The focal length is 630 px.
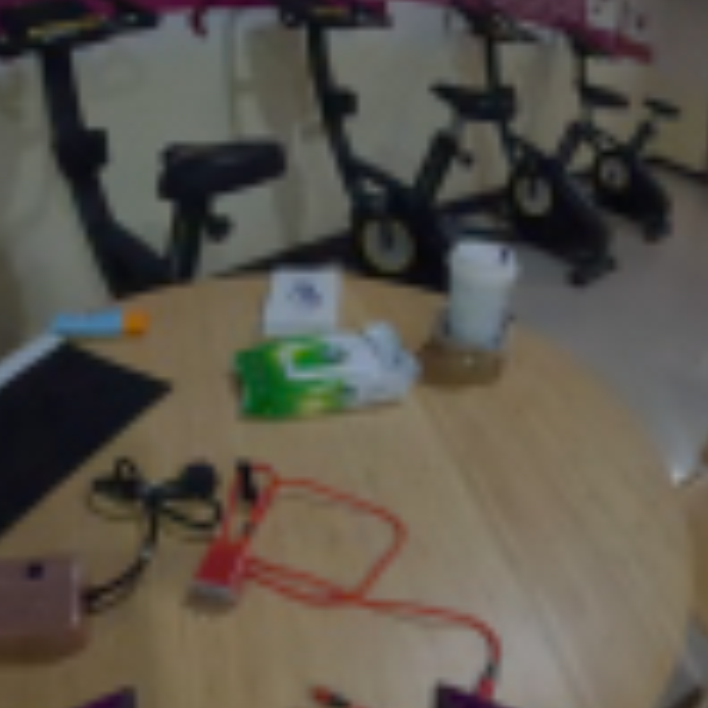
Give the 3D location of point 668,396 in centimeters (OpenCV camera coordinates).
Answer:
(135.1, 13.0, 243.8)

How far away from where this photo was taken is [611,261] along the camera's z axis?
3.380 meters

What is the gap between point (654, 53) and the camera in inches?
223.53

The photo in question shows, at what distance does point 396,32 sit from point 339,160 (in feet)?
3.516

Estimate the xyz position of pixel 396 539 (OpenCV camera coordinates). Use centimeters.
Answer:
(4.2, 17.0, 56.1)

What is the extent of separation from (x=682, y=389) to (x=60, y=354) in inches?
99.85

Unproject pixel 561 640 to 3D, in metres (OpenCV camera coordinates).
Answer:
(0.183, 0.233, 0.471)

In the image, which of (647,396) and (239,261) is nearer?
(647,396)

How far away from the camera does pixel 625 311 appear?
3.110 meters

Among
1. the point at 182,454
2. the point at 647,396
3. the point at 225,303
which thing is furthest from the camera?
the point at 647,396

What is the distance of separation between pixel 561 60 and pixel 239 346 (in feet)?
14.495

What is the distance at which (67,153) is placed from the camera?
1.519 metres

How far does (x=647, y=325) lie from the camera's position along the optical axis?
298.7 cm

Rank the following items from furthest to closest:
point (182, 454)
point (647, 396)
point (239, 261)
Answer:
point (239, 261) > point (647, 396) > point (182, 454)

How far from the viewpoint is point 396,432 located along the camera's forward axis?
0.702 metres

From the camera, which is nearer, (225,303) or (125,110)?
(225,303)

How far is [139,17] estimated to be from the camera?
4.863ft

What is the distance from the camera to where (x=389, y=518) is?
0.584m

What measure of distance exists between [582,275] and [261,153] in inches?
94.68

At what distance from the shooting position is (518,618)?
0.490 metres

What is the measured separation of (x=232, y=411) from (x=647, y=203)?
4236 mm

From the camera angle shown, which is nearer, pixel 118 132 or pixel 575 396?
pixel 575 396

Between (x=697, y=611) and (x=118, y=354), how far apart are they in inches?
42.14
